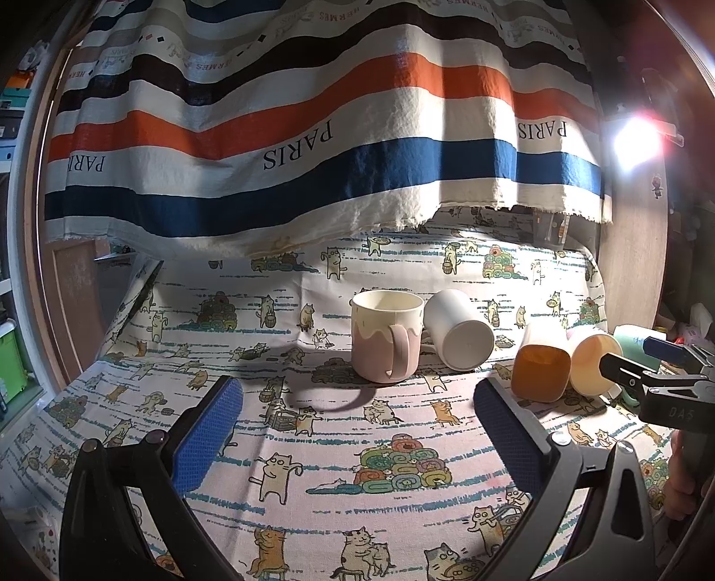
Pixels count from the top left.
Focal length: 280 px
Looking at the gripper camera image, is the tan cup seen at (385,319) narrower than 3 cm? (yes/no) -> No
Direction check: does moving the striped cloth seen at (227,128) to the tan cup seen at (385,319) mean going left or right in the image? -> right
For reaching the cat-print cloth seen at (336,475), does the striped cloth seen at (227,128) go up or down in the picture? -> down
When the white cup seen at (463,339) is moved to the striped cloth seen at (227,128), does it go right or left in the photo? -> left
